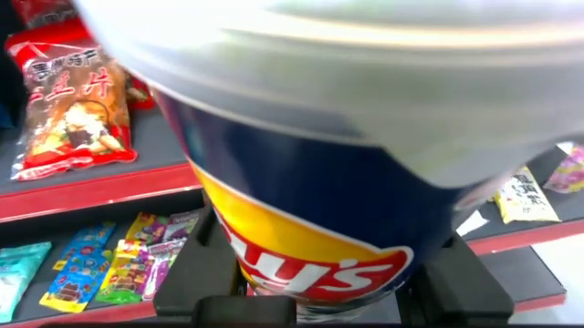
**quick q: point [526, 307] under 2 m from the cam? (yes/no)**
Yes.

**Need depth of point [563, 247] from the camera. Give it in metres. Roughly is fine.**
Approximately 1.27 m.

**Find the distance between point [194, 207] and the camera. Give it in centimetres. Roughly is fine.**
Approximately 90 cm.

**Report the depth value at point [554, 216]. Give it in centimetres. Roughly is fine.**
Approximately 75 cm.

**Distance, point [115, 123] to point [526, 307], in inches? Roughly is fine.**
Approximately 53 in.

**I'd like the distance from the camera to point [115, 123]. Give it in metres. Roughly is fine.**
Approximately 0.45 m.

